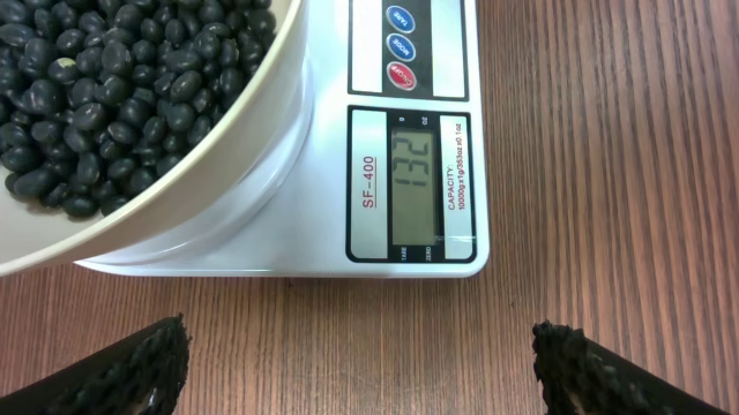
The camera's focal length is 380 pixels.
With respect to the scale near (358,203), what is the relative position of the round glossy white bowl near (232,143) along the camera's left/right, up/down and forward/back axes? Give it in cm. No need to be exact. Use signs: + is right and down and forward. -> (-2, -1, -8)
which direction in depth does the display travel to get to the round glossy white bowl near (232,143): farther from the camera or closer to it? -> closer
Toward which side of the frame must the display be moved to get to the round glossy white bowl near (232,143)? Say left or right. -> left
